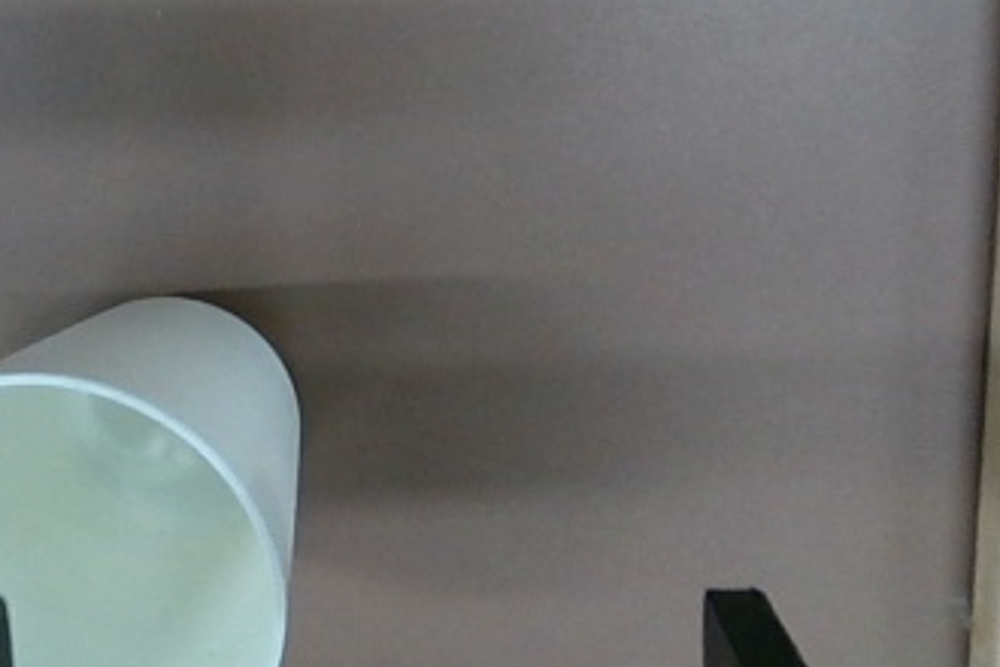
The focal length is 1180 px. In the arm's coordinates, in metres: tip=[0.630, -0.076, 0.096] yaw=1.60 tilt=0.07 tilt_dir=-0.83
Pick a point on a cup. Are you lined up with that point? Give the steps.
Cup: at (107, 480)
Spot straight below the gripper: (404, 384)
Gap right in the picture ≈ -0.067 m
Gap up in the picture ≈ -0.021 m
Picture right, in the arm's axes = (cos(yaw), sin(yaw)) = (cos(1.60), sin(1.60)) = (-0.029, 1.000)
Picture up, in the arm's axes = (-sin(yaw), cos(yaw)) = (-1.000, -0.029)
Move = gap right · picture right + gap up · picture up = -0.067 · (-0.029, 1.000) + (-0.021) · (-1.000, -0.029) = (0.023, -0.066) m
Target = tip + move = (0.630, -0.076) + (0.023, -0.066) = (0.653, -0.142) m
Distance to move = √(0.023² + (-0.066)²) = 0.070 m
Lined up (within 0.02 m)? 0.070 ≥ 0.02, so no
